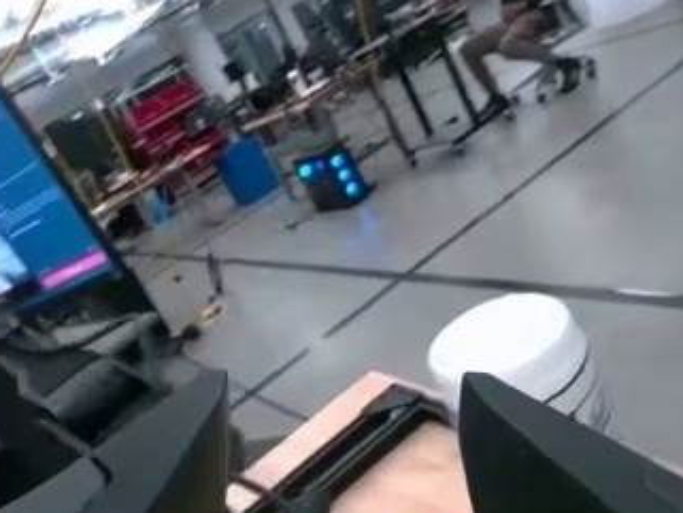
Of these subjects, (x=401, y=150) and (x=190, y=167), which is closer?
(x=401, y=150)

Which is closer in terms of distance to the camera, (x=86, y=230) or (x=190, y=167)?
(x=86, y=230)

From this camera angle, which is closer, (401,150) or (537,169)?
(537,169)

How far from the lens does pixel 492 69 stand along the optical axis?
5.678 metres

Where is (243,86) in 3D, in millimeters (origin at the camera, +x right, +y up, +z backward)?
(-839, 1436, -5870)

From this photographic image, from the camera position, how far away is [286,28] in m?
5.650

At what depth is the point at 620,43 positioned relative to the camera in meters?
5.938

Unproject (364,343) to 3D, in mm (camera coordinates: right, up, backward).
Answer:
(100, -399, -3177)

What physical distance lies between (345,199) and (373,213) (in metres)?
0.527

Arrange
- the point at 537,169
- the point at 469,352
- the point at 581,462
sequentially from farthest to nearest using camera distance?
the point at 537,169, the point at 469,352, the point at 581,462

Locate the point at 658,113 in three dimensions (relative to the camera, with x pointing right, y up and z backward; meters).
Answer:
(1.768, 0.797, -4.088)

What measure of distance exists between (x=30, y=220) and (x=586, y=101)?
179.86 inches

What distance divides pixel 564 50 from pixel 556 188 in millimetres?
2684

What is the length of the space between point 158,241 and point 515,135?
3.386 meters

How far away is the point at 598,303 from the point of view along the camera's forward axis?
2626 mm

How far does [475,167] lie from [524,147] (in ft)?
1.083

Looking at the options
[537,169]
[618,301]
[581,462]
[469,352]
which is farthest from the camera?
[537,169]

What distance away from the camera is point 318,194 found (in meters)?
5.549

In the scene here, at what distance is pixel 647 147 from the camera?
3.733m

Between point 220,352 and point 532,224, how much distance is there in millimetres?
1799

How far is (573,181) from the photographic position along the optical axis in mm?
3796

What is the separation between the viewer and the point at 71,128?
18.267 ft

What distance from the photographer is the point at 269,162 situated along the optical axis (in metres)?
6.350
